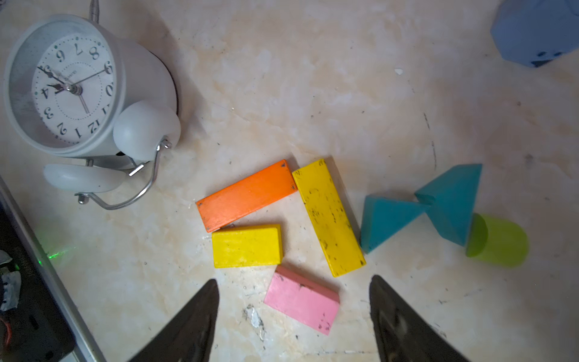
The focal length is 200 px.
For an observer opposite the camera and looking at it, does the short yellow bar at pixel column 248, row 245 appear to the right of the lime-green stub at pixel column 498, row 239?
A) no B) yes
B) yes
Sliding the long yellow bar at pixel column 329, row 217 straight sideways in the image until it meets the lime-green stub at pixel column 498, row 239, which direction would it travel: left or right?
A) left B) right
B) right
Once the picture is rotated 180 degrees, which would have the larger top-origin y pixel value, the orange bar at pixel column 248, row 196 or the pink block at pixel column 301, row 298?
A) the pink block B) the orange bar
B) the orange bar
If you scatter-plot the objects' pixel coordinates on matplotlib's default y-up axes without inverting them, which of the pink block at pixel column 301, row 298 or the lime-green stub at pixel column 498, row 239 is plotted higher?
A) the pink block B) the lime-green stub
A) the pink block
